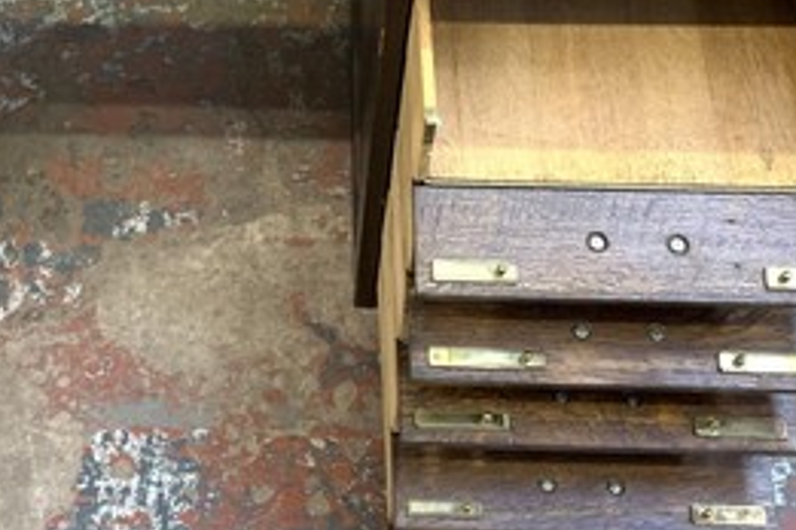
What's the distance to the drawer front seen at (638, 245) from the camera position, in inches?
The camera is 65.6in from the drawer front seen at (638, 245).
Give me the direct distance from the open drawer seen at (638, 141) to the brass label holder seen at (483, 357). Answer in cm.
Straight line: 22.6cm.
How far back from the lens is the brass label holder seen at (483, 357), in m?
Its depth is about 1.711m.
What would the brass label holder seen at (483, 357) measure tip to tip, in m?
Roughly 0.095m.
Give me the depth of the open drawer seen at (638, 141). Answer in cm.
172.0cm.
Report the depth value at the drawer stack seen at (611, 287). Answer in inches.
Roughly 65.0in.
